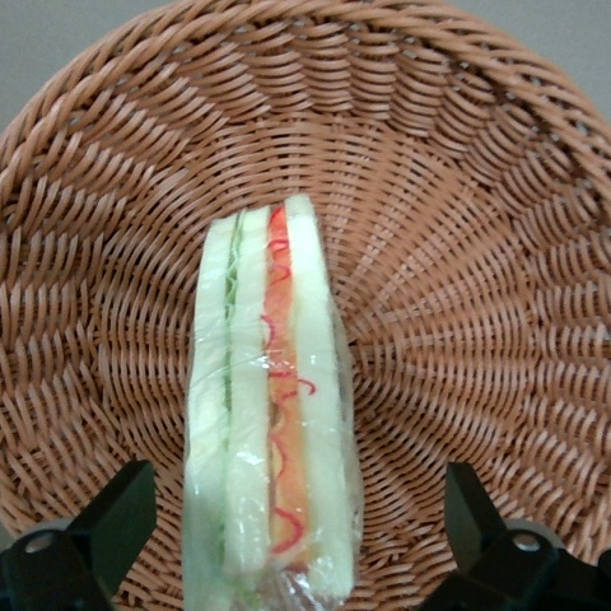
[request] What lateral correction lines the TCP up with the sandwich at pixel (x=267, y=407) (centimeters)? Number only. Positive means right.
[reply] -1.1
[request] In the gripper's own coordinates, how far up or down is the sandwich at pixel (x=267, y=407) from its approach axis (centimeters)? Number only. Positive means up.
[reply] +2.3
